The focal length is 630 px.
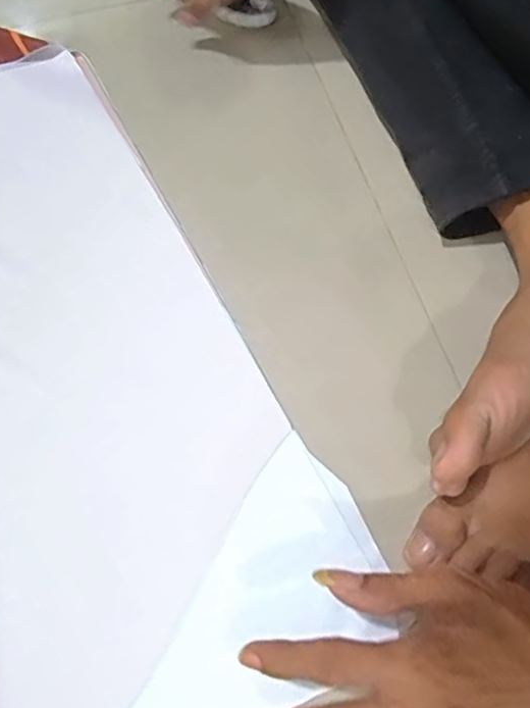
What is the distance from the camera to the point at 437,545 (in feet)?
1.234

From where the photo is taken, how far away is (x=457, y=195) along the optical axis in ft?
1.364

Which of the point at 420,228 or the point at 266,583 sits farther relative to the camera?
the point at 420,228

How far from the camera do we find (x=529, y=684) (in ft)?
1.029

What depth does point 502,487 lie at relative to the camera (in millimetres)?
368

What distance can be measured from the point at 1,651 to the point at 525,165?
17.10 inches

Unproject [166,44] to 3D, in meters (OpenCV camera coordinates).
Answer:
(-0.089, -0.274, 0.525)

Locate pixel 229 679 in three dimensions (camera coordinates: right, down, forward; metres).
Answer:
(-0.017, 0.170, 0.381)

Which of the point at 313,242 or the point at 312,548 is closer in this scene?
the point at 312,548

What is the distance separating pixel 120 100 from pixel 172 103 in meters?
0.045

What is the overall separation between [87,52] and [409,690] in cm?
51.0

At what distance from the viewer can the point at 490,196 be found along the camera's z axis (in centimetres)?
40.5

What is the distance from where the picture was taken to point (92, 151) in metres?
0.499

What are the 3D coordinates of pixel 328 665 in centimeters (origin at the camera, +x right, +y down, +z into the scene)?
(3.2, 14.2, 32.7)

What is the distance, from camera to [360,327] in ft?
1.451

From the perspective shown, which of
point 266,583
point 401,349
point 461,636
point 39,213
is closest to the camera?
point 461,636

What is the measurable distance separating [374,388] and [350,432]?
0.033m

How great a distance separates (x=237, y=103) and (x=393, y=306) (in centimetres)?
22.0

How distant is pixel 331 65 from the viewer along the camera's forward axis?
1.675ft

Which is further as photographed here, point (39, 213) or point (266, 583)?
point (39, 213)

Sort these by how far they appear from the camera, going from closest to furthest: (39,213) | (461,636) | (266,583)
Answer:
(461,636)
(266,583)
(39,213)

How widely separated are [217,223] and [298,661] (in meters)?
0.287

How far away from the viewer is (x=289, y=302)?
17.66 inches
